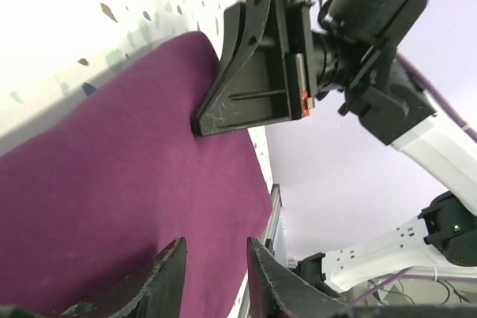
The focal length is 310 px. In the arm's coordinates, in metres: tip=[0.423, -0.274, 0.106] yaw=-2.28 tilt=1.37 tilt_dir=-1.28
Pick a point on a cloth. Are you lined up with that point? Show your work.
Cloth: at (79, 207)
Where the gripper would land, going straight down: (147, 239)
Offset right in the picture ~ -0.041 m
Offset up in the picture ~ 0.015 m
Picture right, in the arm's axes = (cos(yaw), sin(yaw)) = (cos(-2.28), sin(-2.28)) = (-0.651, -0.759)
Picture up, in the arm's axes = (-sin(yaw), cos(yaw)) = (0.759, -0.651)
Move = offset right * picture right + offset up * picture up = -0.041 * (-0.651, -0.759) + 0.015 * (0.759, -0.651) = (0.038, 0.021) m
Goal = tip + move = (0.423, -0.274) + (0.038, 0.021) = (0.461, -0.253) m
Length of the move = sqrt(0.038**2 + 0.021**2) = 0.043 m
Lined up (within 0.02 m)? 0.043 >= 0.02, so no
